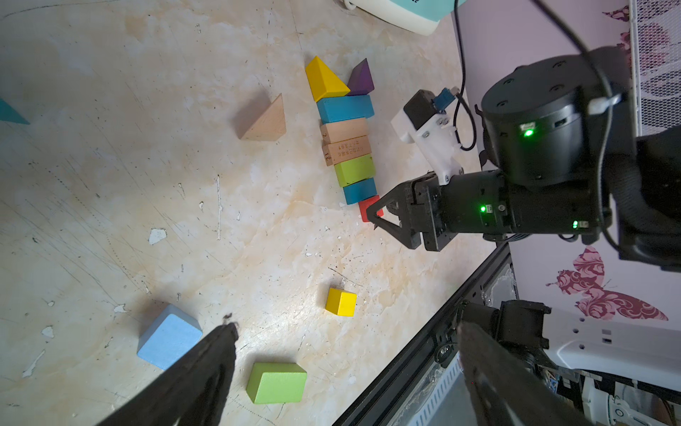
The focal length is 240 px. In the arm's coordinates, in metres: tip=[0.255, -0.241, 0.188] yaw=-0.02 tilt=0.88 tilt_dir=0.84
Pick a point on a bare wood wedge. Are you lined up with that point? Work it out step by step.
Bare wood wedge: at (263, 122)
Going straight down, the gripper lands at: (231, 283)
Gap right in the image ≈ 0.012 m
Gap up in the image ≈ 0.146 m
Image right, in the arm's axes = (cos(yaw), sin(yaw)) = (cos(-0.02), sin(-0.02)) = (1.000, -0.020)
Image up, in the arm's axes = (-sin(yaw), cos(yaw)) = (0.020, 1.000)
Move = gap right * image right + gap up * image up = 0.012 * (1.000, -0.020) + 0.146 * (0.020, 1.000) = (0.015, 0.146) m
Goal = tip + move = (0.255, -0.241) + (0.015, 0.146) = (0.270, -0.095) m
Length of the move = sqrt(0.015^2 + 0.146^2) = 0.147 m
Lined up (within 0.02 m)? 0.147 >= 0.02, so no
